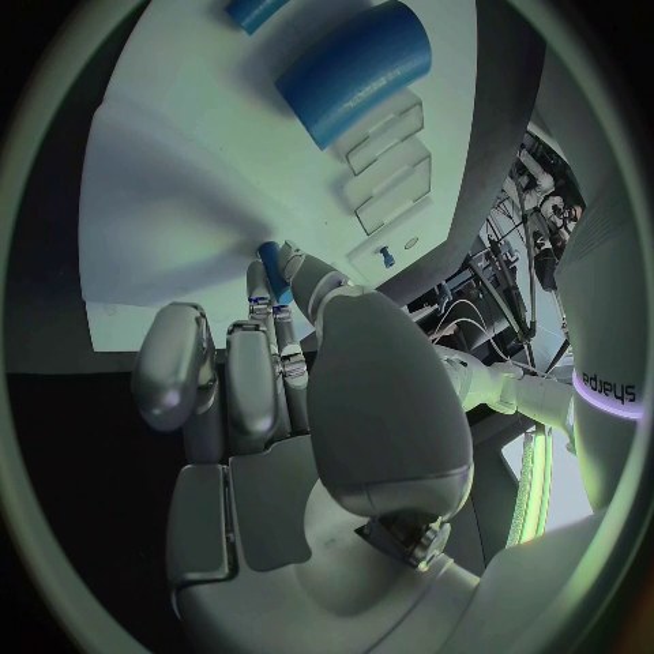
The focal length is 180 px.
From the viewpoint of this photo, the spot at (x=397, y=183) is 11.3 cm away.
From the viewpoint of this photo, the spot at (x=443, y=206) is 18.8 cm away.
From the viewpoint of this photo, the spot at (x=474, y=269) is 53.1 cm away.
